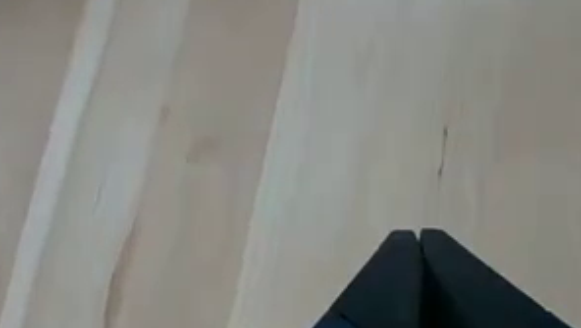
Can you measure pixel [138, 148] to pixel [307, 236], in millimetres?
82 mm

Distance of pixel [173, 283] from the lens, in millimetres?
272 mm

How far off is pixel [466, 144] from whoever took this picture, in millimetres?
266 mm

Judging from the image, how far is pixel [173, 283] from pixel [230, 44], in millimetres?
106 mm

Depth reading at pixel [138, 148], in millimetres?
281 mm

Taking depth into account, what's the distance between pixel [366, 142] and pixel [466, 144], in millimetres?
43 mm

Find the distance between pixel [307, 236] and the camera. (Unit: millimetres)
268 mm

